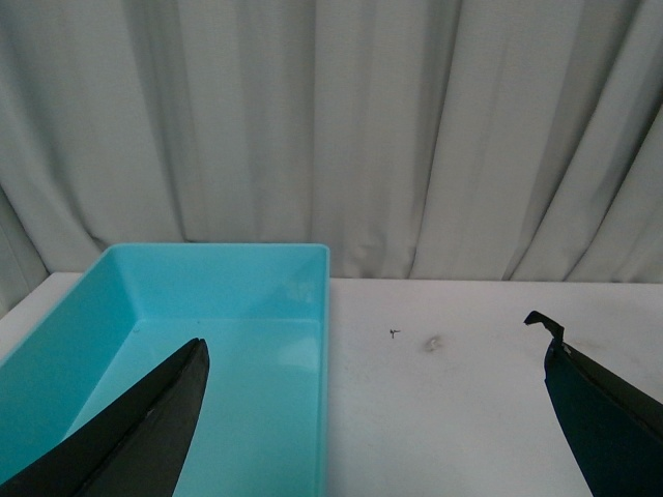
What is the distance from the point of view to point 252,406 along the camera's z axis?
39.0cm

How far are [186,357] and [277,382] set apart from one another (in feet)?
1.130

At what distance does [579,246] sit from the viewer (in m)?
0.536

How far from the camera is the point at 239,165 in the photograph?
1.516ft

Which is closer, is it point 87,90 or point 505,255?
point 87,90

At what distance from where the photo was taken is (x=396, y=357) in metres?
0.450

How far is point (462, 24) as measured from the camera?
0.379 m

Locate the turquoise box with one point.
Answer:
[211,341]

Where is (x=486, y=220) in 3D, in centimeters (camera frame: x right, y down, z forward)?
(18.9, -4.2, 50.3)

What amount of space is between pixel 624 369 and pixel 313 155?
40.9 centimetres

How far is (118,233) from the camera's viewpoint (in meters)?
0.535

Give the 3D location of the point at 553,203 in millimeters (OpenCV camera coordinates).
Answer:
(264, -61, 488)

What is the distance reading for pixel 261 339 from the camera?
1.540 feet

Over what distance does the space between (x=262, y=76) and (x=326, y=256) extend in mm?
192

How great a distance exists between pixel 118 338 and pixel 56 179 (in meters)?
0.204

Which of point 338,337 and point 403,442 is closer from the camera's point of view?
point 403,442

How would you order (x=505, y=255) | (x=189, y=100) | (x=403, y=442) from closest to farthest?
(x=403, y=442), (x=189, y=100), (x=505, y=255)

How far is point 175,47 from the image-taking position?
40.8 cm
